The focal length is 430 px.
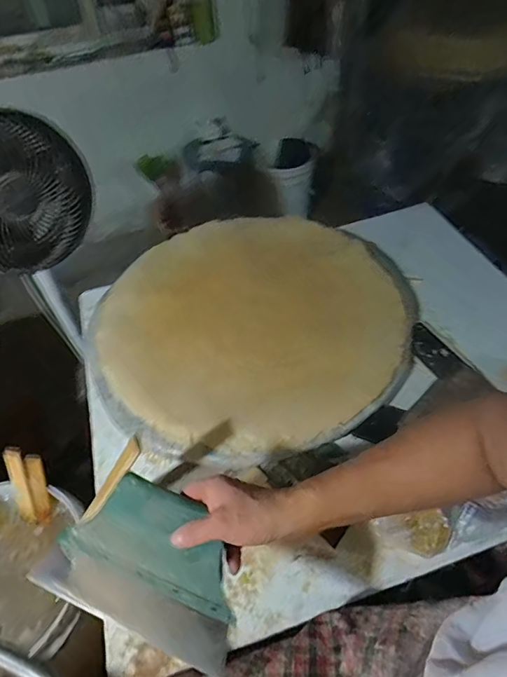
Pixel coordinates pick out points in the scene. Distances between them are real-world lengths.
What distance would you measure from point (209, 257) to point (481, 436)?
810mm

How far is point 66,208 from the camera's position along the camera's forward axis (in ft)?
2.830

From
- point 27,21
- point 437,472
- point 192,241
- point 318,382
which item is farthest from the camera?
point 27,21

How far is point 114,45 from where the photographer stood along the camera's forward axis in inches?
74.33

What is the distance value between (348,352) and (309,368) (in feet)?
0.296

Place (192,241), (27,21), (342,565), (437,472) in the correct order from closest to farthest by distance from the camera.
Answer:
(437,472)
(342,565)
(192,241)
(27,21)

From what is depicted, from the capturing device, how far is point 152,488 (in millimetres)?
447

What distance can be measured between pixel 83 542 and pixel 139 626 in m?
0.095

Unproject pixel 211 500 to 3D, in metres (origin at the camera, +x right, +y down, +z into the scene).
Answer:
(-0.041, 0.159, 0.424)

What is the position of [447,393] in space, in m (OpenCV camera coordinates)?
(0.351, 0.099, 0.775)

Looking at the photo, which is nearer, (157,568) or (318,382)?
(157,568)

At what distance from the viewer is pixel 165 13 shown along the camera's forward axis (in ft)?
6.091

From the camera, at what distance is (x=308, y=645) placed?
19.24 inches

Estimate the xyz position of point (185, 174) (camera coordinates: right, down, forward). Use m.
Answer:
(-0.357, -0.867, 2.267)

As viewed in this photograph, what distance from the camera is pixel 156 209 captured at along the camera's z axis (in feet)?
7.211

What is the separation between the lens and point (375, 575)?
609 mm

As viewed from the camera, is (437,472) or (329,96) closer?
(437,472)

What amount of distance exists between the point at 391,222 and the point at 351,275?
0.364 m

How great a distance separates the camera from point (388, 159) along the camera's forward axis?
166.2cm

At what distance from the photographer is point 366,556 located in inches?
24.66

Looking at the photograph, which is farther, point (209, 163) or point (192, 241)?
point (209, 163)

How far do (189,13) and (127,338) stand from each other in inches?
67.97

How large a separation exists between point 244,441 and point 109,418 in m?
0.262
